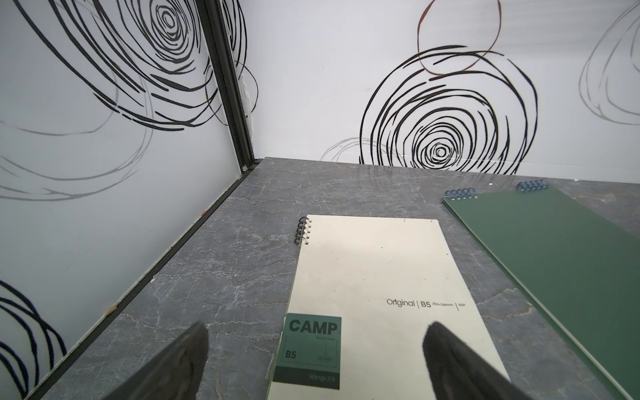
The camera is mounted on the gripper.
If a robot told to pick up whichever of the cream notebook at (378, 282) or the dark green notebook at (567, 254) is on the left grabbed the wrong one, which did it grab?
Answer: The dark green notebook
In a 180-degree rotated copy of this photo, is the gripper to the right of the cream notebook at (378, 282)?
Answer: Yes
